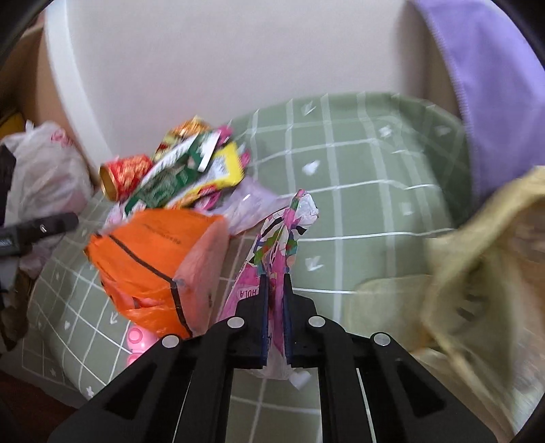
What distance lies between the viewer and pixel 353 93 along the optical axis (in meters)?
0.213

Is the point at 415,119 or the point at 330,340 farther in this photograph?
the point at 415,119

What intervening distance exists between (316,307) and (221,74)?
307mm

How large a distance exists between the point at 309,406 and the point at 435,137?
299 millimetres

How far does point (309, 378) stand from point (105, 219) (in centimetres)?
36.0

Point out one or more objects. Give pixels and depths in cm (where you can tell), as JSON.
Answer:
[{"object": "green checked worktop", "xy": [358, 191], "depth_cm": 18.2}, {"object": "orange plastic bag", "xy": [153, 259], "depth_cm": 14.7}, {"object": "yellowish plastic bag", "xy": [484, 266]}, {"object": "pink printed wrapper", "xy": [279, 239], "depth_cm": 12.4}]

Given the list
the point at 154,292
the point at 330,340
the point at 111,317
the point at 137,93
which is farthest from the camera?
the point at 137,93

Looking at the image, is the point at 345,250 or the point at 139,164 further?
the point at 139,164

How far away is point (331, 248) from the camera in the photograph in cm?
18.1

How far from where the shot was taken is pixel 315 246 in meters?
0.187

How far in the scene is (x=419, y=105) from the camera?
0.176 m

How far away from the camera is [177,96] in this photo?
26.1 cm

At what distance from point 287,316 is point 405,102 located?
27.1 cm

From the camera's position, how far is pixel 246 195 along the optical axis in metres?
0.223

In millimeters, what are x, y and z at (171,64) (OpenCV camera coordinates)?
(-153, -248, 219)

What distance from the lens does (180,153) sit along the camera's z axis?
0.210m

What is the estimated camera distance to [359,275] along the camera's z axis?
160 mm

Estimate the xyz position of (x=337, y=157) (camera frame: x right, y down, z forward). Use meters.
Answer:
(0.064, -0.072, 0.197)
